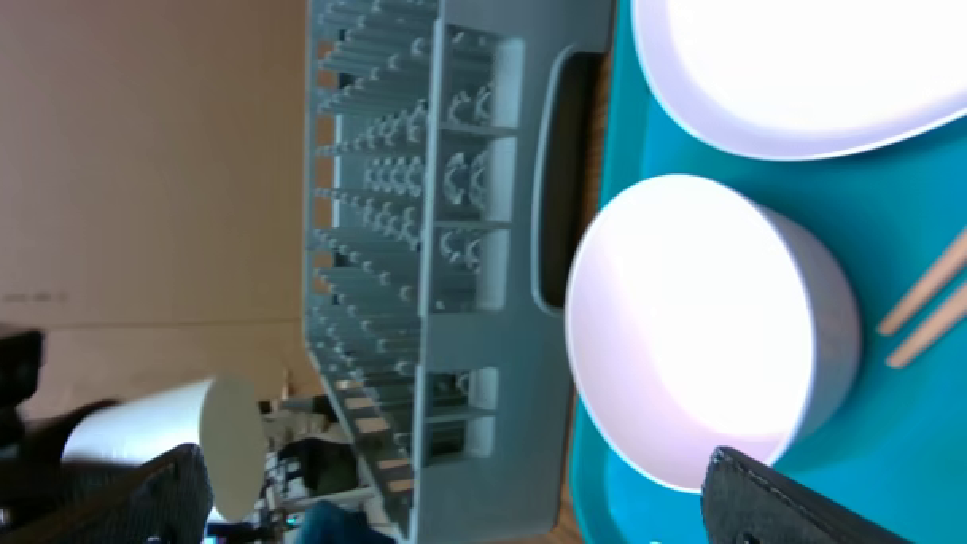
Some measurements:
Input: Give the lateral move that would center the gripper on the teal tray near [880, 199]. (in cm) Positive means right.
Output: +14.3
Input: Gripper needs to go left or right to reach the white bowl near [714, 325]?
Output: right
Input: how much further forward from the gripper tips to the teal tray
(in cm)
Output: 9.7
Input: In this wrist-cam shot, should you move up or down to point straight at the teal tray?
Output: up
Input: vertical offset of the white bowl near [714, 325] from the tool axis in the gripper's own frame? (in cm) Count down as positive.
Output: +4.0
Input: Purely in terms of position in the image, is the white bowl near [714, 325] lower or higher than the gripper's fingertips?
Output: higher
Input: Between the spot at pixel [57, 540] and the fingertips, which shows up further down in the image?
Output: the spot at pixel [57, 540]
